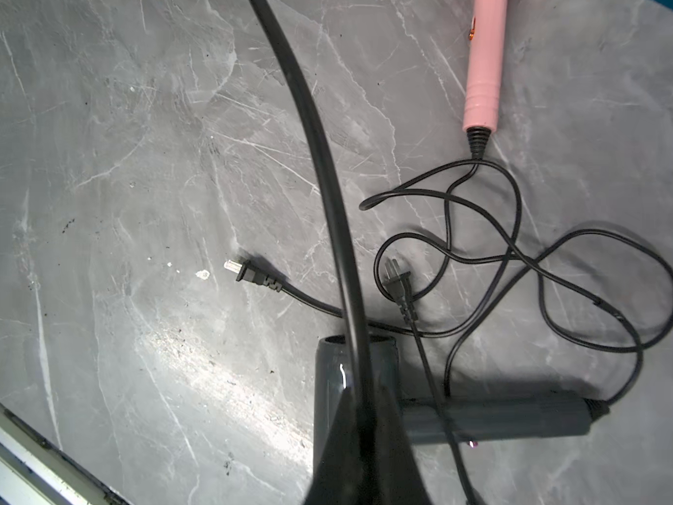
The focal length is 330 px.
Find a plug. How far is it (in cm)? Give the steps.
Position in the image: (245, 268)
Endpoints: (224, 266), (277, 279)
Apparent size = sqrt((277 - 224)**2 + (279 - 266)**2) = 55 px
True size ~ 5.4 cm
Distance = focal length * true size / apparent size = 330 * 5.4 / 55 = 32.4 cm
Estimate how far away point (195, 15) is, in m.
0.39
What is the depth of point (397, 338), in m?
0.32
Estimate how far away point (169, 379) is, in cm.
31.8
